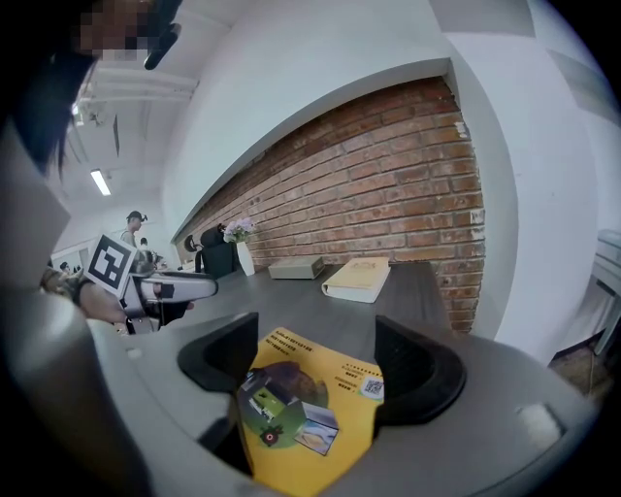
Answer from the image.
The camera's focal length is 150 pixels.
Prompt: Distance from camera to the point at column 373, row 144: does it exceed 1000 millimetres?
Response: No

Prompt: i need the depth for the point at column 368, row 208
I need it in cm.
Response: 55.5 centimetres

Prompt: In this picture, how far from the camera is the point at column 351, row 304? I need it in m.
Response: 0.374 metres

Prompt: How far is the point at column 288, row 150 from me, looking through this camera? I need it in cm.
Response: 66.6 centimetres

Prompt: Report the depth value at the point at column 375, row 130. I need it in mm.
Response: 445 millimetres

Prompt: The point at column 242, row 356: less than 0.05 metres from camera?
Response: No

